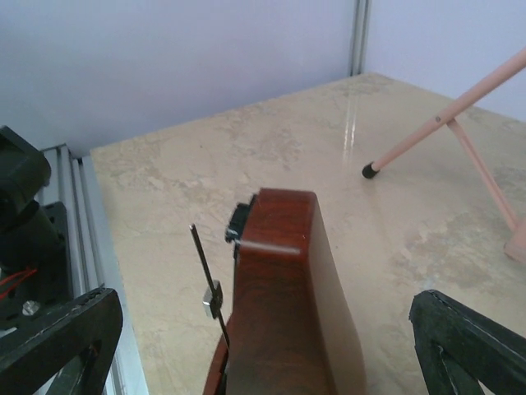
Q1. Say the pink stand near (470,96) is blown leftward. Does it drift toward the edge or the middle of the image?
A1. the middle

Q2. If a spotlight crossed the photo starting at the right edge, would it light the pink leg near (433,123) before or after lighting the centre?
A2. before

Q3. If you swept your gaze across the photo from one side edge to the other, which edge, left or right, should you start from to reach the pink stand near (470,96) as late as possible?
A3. left

